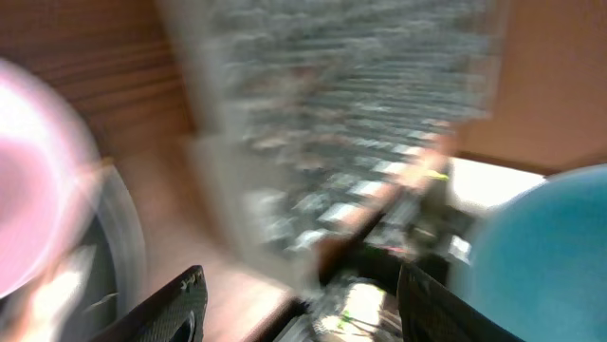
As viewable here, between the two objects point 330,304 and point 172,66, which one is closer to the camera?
point 172,66

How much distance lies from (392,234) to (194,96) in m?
0.440

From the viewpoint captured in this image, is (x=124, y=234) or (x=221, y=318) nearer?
(x=124, y=234)

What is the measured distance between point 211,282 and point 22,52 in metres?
0.235

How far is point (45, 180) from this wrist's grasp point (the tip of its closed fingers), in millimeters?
180

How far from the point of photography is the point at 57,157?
0.187 metres

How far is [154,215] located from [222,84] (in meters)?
0.122

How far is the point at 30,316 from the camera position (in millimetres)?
190

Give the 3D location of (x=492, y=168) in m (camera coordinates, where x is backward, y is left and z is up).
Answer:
(-0.793, -0.488, 0.007)

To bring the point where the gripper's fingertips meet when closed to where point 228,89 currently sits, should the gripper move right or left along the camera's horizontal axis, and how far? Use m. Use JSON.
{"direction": "left", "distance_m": 0.051}

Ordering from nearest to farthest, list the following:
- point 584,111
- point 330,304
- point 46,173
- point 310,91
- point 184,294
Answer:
1. point 184,294
2. point 46,173
3. point 310,91
4. point 330,304
5. point 584,111

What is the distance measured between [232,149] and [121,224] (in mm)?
103

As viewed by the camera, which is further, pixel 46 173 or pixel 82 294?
pixel 82 294

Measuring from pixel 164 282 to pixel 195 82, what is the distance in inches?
6.87

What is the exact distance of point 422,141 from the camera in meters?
0.448

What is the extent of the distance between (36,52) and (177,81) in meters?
0.084

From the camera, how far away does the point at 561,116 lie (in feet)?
2.172

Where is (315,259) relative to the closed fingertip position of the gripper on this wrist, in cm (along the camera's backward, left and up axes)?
(-35.0, -1.7, -9.4)

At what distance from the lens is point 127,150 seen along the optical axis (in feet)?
0.728

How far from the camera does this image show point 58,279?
20.0 cm

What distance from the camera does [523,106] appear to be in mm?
700

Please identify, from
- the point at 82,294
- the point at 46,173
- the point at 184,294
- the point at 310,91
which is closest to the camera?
the point at 184,294

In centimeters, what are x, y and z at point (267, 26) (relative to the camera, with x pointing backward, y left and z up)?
(-27.4, 3.3, 13.0)

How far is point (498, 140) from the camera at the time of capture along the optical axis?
0.760m

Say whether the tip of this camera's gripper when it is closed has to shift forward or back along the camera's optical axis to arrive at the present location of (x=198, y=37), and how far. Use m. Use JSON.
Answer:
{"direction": "forward", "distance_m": 0.110}

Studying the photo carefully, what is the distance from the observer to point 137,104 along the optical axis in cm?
21.9

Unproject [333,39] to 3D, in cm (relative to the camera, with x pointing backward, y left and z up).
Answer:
(-33.3, -3.1, 14.3)
